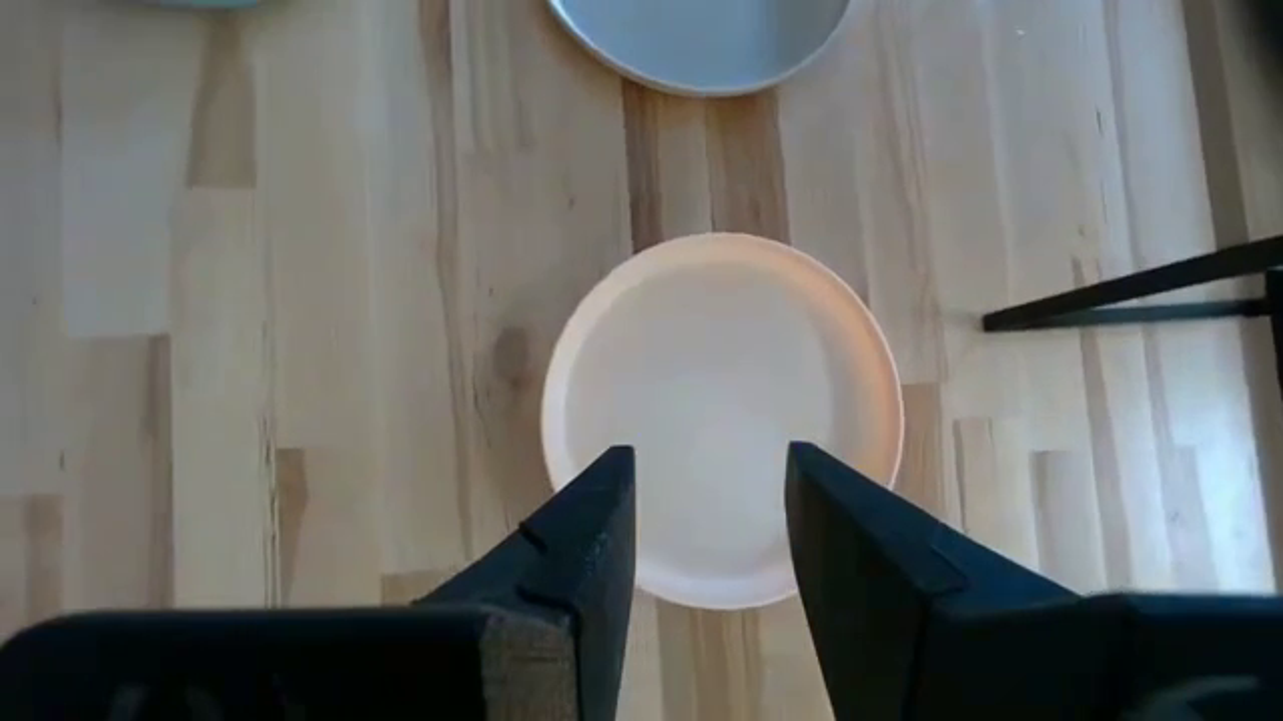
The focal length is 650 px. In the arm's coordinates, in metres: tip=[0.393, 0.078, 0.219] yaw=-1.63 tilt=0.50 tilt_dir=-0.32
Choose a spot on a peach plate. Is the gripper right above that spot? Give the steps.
Peach plate: at (716, 417)
Where the gripper would land: (612, 452)
Error right in the picture ≈ 0.055 m
Error up in the picture ≈ 0.018 m
Picture right, in the arm's axes = (cos(yaw), sin(yaw)) = (cos(-1.63), sin(-1.63)) = (-0.059, -0.998)
Picture up, in the arm's axes = (-sin(yaw), cos(yaw)) = (0.998, -0.059)
Move = error right × picture right + error up × picture up = 0.055 × (-0.059, -0.998) + 0.018 × (0.998, -0.059) = (0.015, -0.056) m
Target = tip + move = (0.393, 0.078) + (0.015, -0.056) = (0.408, 0.022) m
Distance to move = √(0.015² + (-0.056)²) = 0.058 m
Lined up (within 0.02 m)? 0.058 ≥ 0.02, so no
